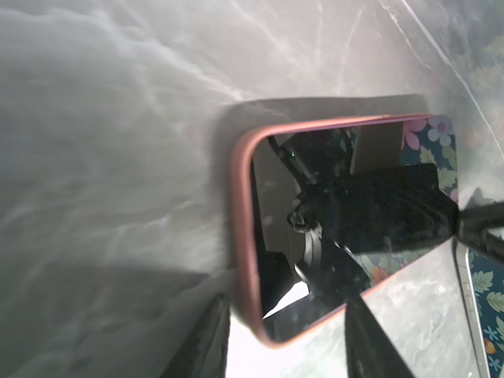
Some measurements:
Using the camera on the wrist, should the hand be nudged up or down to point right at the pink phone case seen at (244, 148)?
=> Up
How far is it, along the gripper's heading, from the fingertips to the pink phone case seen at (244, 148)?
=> 2.4 cm
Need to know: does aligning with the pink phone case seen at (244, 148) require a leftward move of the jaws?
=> Yes
